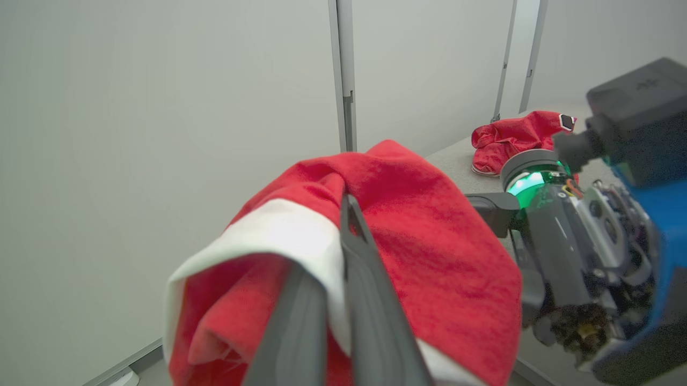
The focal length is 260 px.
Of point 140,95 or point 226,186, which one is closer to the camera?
point 140,95

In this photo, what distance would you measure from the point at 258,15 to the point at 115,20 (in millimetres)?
242

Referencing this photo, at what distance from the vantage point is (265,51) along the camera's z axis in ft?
1.806

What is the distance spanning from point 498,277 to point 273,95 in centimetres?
59.7

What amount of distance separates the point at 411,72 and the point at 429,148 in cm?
35.0

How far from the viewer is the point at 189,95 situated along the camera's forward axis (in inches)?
18.90

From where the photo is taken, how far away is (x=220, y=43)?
1.608ft

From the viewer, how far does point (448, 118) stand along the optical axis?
114.1 centimetres

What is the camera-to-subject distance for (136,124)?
17.28 inches

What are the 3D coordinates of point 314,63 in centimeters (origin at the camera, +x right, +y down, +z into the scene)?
(-6.7, -29.6, 63.6)

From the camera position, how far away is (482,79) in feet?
4.040

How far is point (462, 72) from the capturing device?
1.092m

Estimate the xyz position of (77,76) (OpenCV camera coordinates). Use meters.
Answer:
(-0.395, -0.163, 0.372)

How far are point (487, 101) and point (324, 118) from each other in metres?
1.048

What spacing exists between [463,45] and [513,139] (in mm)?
756

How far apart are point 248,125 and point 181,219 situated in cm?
24.0

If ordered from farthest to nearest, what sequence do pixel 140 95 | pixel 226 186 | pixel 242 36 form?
pixel 226 186, pixel 242 36, pixel 140 95

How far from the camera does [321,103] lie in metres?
0.684

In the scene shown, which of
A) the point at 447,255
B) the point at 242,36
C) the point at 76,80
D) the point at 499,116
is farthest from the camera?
the point at 499,116

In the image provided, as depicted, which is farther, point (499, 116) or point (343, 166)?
point (499, 116)

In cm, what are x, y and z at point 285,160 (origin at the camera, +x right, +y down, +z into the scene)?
(-14.2, -6.3, 66.1)

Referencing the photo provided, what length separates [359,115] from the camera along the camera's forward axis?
0.793m

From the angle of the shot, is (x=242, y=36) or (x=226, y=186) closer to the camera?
(x=242, y=36)
